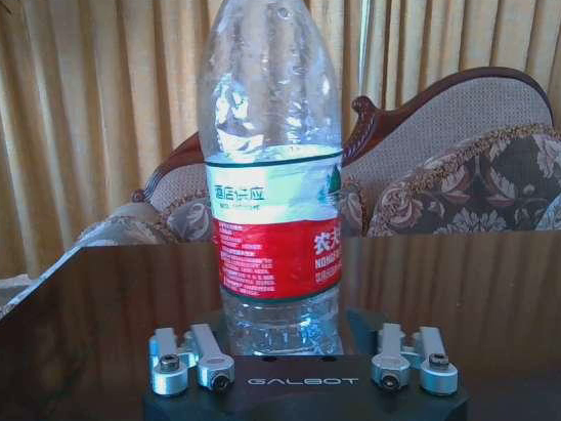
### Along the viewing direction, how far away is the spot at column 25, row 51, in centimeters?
187

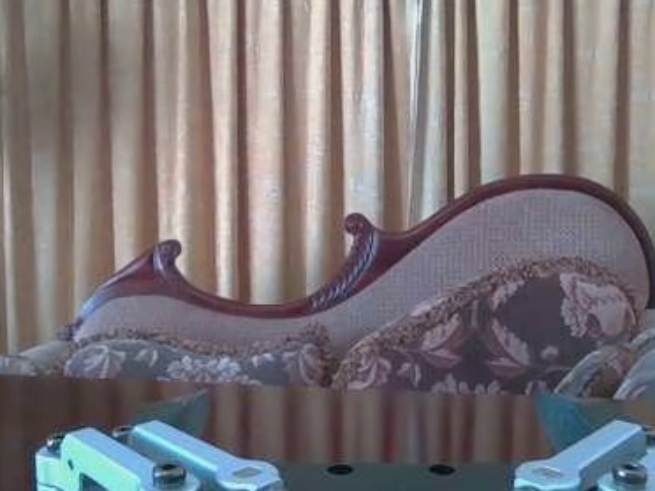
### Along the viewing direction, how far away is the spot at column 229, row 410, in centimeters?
69

